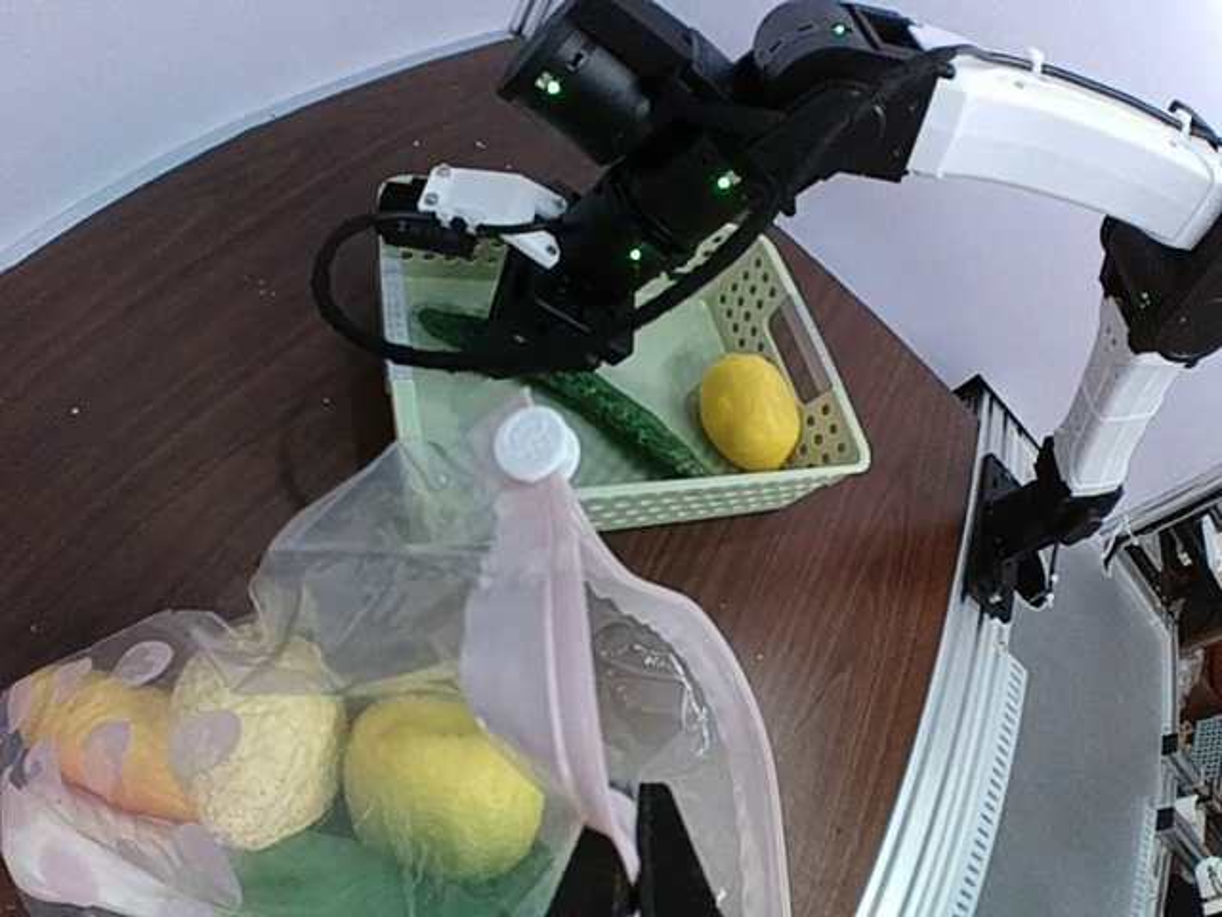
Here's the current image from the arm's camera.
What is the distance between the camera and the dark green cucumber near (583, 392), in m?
Approximately 0.401 m.
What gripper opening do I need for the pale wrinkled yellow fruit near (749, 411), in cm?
Approximately 7.9 cm.
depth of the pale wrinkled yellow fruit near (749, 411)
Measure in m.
Approximately 0.422 m.
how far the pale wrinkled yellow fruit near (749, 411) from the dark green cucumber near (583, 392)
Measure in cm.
Approximately 11.1 cm.
